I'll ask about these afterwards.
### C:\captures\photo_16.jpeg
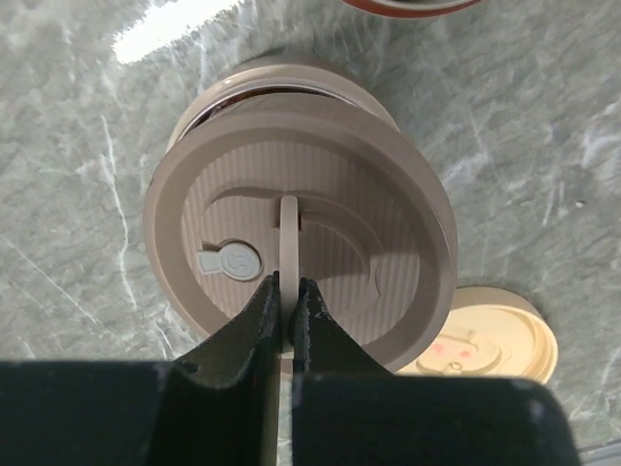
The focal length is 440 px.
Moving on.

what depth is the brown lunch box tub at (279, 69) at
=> Approx. 17.0 cm.
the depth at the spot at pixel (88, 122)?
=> Approx. 23.5 cm.
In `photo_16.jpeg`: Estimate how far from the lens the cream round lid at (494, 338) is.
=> Approx. 30.6 cm.
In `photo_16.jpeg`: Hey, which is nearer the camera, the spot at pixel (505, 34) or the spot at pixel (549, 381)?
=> The spot at pixel (505, 34).
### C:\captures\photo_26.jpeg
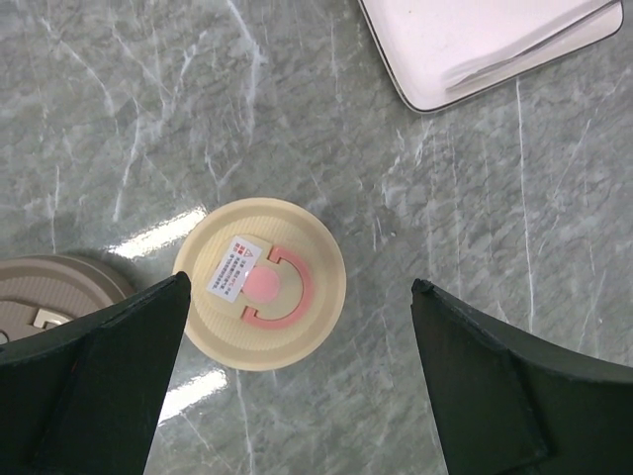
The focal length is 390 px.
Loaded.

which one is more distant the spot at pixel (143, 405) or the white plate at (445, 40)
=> The white plate at (445, 40).
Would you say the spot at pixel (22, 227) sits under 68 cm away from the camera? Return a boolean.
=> True
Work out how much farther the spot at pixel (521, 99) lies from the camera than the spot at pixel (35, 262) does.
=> Approx. 14.4 cm.
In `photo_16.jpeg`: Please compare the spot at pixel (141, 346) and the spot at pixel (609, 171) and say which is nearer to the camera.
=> The spot at pixel (609, 171).
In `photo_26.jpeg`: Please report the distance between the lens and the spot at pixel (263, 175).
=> Approx. 32.2 cm.
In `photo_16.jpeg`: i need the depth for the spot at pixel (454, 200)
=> Approx. 25.9 cm.
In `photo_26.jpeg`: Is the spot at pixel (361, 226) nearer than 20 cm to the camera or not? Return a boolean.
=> False
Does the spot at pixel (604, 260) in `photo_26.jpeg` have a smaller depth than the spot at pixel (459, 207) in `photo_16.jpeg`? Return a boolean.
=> False
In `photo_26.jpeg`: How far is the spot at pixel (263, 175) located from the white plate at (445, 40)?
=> Approx. 20.5 cm.
